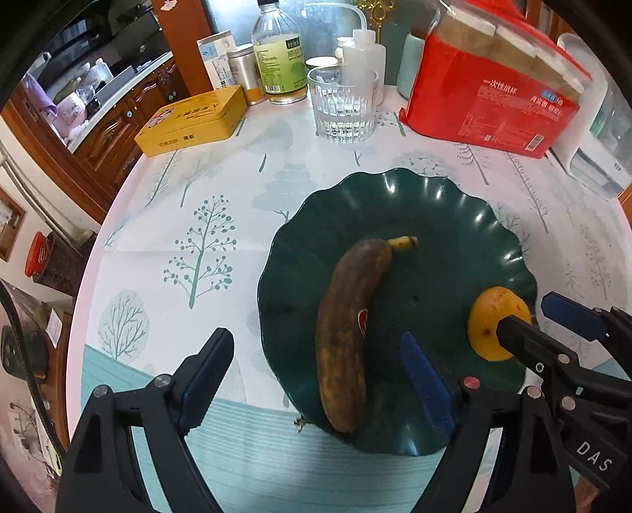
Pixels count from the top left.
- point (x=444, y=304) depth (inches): 7.0
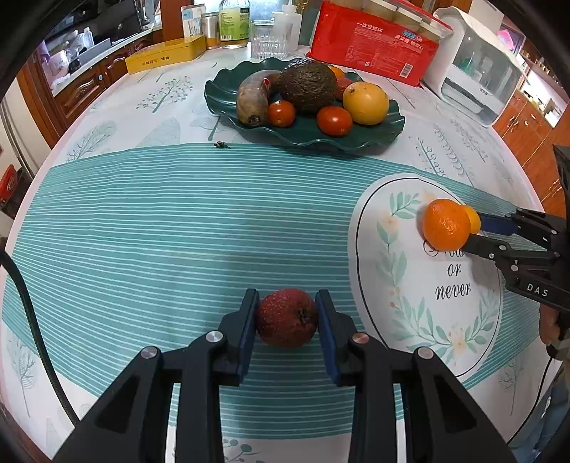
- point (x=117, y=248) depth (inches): 5.2
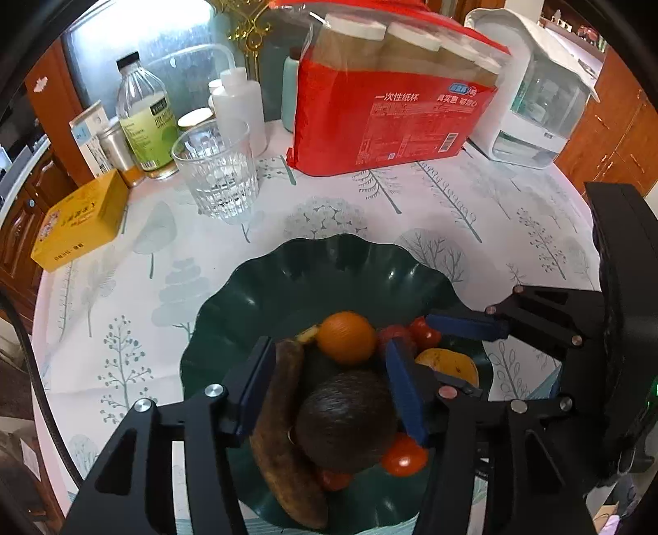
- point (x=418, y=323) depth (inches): 7.3
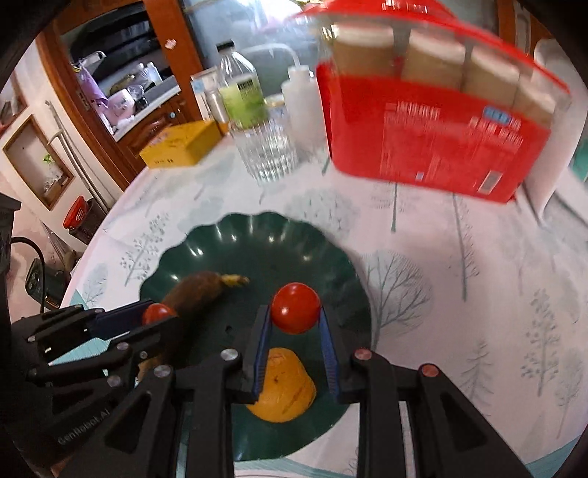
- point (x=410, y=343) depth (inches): 6.5
